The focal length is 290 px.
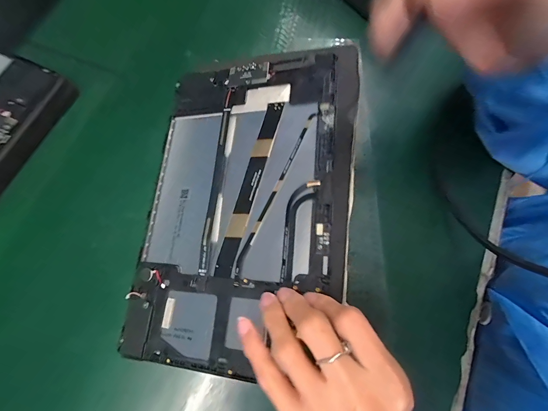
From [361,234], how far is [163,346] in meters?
0.182

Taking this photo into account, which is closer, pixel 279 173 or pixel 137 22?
pixel 279 173

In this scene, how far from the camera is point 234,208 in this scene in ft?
0.718

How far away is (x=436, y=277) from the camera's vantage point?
0.247 meters

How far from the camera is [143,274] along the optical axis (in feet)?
0.719

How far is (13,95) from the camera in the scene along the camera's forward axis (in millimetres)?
257

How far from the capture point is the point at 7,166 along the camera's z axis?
9.88 inches

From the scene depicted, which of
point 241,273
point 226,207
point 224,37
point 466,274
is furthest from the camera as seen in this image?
point 224,37

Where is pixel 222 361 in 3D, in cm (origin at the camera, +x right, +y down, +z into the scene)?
(-3.3, 10.0, 18.5)

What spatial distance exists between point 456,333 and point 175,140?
289 millimetres

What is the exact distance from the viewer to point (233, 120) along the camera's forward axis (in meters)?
0.248

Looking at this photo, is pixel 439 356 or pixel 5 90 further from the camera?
pixel 5 90

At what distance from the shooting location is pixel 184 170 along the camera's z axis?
0.243 m

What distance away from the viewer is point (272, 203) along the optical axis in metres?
0.210

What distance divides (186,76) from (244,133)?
0.092 meters

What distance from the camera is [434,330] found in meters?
0.238

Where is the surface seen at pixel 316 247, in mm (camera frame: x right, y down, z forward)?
(28, 27, 190)

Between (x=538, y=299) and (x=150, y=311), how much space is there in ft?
0.871

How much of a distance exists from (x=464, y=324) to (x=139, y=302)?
258 mm

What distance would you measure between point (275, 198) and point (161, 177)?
108 millimetres

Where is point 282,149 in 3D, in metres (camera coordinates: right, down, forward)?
(0.006, -0.043, 0.222)

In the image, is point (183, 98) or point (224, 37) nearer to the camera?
point (183, 98)

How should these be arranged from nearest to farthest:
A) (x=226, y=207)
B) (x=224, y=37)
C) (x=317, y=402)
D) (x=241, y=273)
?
(x=317, y=402), (x=241, y=273), (x=226, y=207), (x=224, y=37)
